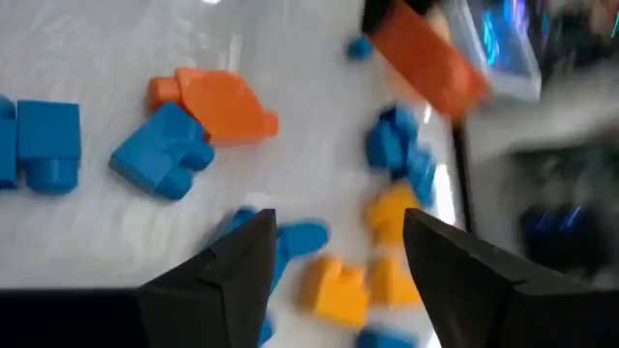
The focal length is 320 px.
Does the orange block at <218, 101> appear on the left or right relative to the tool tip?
left
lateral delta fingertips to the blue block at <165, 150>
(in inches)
4.8 in to the left
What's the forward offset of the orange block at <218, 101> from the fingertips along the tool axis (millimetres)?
189 mm
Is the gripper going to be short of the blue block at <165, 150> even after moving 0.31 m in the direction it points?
no
